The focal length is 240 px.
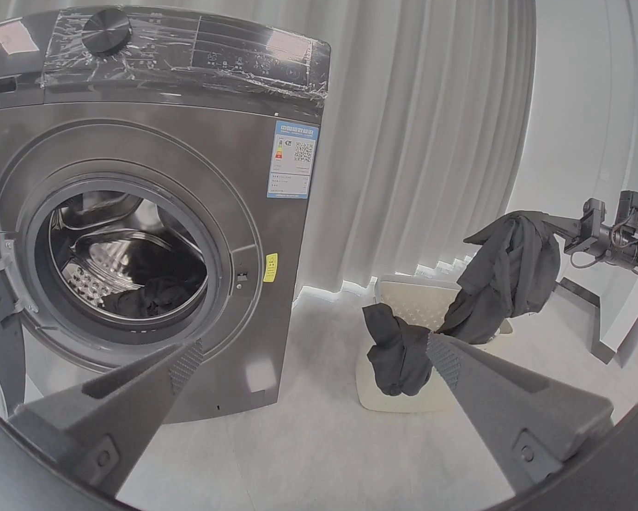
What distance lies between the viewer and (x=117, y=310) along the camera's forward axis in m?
0.458

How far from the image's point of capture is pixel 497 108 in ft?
3.819

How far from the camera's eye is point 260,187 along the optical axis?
0.320 meters

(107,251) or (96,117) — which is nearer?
(96,117)

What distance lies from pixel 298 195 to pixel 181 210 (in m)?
0.170

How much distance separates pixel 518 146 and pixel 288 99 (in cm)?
227.3

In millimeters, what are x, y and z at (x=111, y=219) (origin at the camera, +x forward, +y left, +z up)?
(473, 517, 71)

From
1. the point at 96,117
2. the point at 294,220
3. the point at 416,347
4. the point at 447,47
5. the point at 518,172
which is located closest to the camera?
the point at 96,117

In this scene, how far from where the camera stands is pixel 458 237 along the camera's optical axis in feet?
5.114

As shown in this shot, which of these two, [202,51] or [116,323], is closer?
[202,51]

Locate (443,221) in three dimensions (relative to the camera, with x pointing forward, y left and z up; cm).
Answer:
(138.4, -77.0, 19.5)

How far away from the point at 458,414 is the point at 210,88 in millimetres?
1028

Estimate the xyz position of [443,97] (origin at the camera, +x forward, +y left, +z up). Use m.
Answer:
(0.919, -0.611, 0.734)

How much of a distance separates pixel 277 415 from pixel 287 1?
119.1cm

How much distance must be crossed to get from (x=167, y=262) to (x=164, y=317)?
8.45 inches

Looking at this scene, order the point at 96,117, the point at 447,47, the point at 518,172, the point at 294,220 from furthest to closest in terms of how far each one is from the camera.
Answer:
the point at 518,172, the point at 447,47, the point at 294,220, the point at 96,117

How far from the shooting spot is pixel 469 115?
1072mm

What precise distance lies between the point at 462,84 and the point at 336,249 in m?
1.073

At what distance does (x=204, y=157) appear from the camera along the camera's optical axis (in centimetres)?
26.7

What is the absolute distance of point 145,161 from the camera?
24.1 centimetres

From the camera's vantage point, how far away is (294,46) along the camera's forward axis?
0.241 metres

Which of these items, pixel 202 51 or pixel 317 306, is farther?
pixel 317 306

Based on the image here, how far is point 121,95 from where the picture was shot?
182 mm
